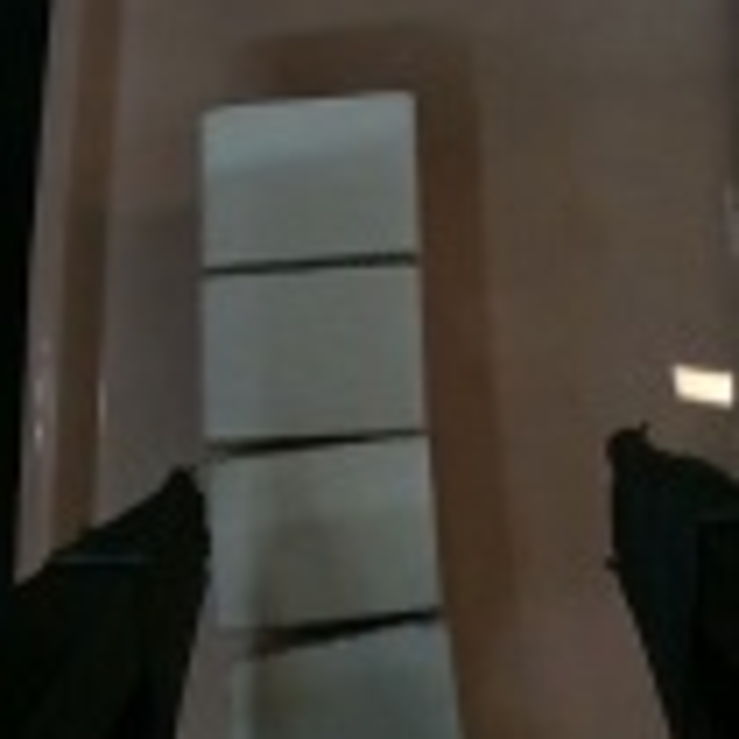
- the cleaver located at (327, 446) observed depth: 7.5 inches
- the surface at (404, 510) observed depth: 7.5 inches
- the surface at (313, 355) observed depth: 7.6 inches
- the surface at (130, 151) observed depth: 9.1 inches
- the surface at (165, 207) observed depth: 9.1 inches
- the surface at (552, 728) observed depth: 8.8 inches
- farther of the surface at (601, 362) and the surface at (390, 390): the surface at (601, 362)
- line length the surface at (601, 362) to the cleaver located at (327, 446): 2.7 inches
